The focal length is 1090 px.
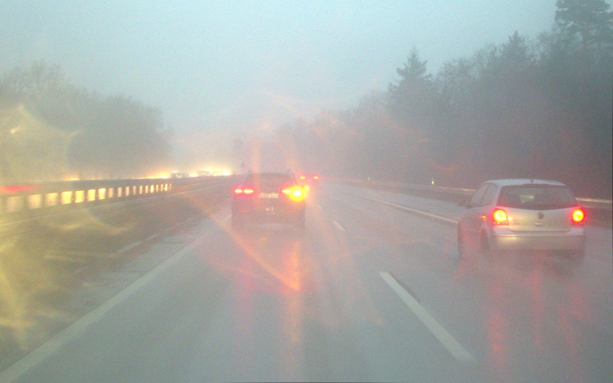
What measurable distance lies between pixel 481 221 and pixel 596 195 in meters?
1.73

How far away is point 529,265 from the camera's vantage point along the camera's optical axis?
16080 millimetres

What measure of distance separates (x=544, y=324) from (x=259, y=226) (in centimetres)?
1087

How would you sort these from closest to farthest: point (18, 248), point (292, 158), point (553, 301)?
1. point (18, 248)
2. point (553, 301)
3. point (292, 158)

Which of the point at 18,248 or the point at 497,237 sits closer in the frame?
the point at 18,248

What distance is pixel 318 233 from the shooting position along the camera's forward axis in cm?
2601

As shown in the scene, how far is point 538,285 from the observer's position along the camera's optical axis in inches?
632

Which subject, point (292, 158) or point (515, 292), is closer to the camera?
point (515, 292)

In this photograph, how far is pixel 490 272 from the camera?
53.3 feet

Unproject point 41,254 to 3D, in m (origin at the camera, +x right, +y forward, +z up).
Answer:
(-3.40, 14.11, -0.86)

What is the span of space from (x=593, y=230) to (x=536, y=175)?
115 centimetres

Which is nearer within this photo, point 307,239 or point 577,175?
point 577,175

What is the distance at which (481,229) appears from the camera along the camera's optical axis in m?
16.3

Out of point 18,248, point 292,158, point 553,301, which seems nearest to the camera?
point 18,248

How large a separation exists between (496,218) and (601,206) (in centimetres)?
154

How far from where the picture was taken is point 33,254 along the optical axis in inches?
559

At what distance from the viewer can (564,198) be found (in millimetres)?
16156

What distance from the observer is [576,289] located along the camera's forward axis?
15997 mm

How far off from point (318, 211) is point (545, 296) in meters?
10.4

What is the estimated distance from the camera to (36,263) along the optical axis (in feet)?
47.7

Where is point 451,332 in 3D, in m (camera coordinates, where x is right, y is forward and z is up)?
(1.38, 10.26, -1.35)

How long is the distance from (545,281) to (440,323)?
5509 millimetres

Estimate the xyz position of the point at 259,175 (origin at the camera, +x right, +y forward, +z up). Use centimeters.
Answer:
(-106, 2591, 30)
